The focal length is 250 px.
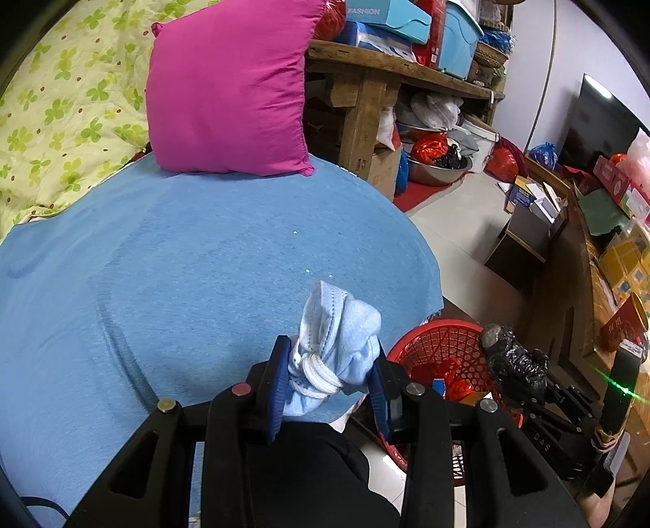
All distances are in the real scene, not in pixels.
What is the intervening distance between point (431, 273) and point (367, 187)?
0.601 feet

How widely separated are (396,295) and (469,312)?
608mm

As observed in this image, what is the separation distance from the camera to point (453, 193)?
4.025 ft

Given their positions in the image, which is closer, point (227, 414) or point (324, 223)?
point (227, 414)

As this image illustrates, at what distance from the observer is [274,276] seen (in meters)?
0.279

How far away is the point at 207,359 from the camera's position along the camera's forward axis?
212mm

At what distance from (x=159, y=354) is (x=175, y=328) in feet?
0.112

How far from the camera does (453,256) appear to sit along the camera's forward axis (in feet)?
2.981

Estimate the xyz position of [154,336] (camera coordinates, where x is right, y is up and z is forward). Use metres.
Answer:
(-0.181, -0.060, 0.216)

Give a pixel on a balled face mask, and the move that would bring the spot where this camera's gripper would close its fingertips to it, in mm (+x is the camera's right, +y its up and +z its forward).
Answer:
(335, 358), offset (5, 3, -33)

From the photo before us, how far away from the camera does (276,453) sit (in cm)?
15.1

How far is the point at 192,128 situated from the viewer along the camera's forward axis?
31.2 cm

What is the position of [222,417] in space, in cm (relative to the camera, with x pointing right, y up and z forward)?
(-3.0, -4.1, 6.1)

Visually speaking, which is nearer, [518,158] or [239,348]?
[239,348]

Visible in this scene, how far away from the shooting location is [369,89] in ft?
1.473

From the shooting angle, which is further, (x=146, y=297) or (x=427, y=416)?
(x=146, y=297)

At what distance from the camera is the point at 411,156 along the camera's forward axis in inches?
42.39

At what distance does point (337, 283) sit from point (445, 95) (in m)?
1.094
